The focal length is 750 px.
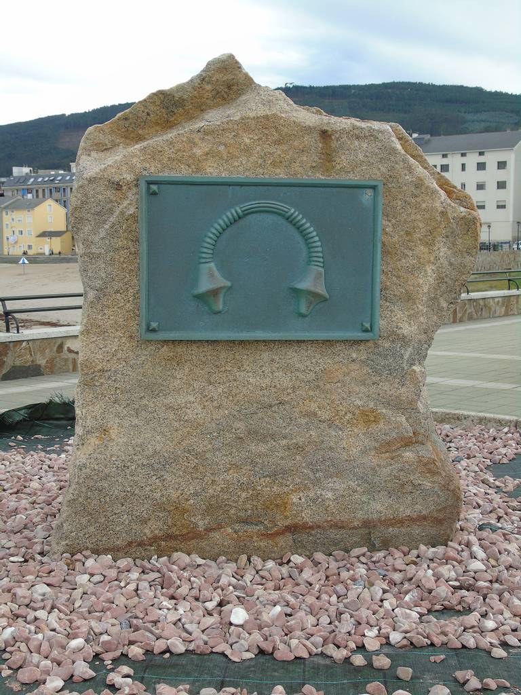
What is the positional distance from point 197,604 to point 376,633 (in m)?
0.71

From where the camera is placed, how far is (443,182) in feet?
12.3

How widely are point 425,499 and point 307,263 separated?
1244 mm

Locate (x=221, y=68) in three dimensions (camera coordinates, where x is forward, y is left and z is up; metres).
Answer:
(3.53, 0.18, 1.32)

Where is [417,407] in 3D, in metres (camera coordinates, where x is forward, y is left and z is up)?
(3.52, -0.74, -0.28)

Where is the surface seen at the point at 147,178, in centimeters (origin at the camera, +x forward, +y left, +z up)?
(329, 50, 74)

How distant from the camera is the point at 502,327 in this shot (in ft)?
47.3

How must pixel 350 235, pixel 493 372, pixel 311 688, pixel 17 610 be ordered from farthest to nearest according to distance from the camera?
pixel 493 372
pixel 350 235
pixel 17 610
pixel 311 688

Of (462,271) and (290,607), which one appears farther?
(462,271)

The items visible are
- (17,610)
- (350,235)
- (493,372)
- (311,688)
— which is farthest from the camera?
(493,372)

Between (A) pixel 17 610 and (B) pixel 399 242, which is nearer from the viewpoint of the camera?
(A) pixel 17 610

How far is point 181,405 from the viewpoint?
339cm

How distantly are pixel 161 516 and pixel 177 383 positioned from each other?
0.62m

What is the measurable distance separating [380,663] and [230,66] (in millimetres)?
2666

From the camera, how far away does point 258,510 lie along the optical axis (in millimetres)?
3461

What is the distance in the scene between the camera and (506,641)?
108 inches

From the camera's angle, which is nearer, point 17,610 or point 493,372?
point 17,610

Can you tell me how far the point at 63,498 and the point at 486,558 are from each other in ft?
6.47

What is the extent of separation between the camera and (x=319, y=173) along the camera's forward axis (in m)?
3.46

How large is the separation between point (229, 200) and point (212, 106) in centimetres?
51

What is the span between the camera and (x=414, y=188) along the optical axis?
347cm

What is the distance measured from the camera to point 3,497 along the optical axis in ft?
14.4

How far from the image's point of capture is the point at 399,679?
100 inches
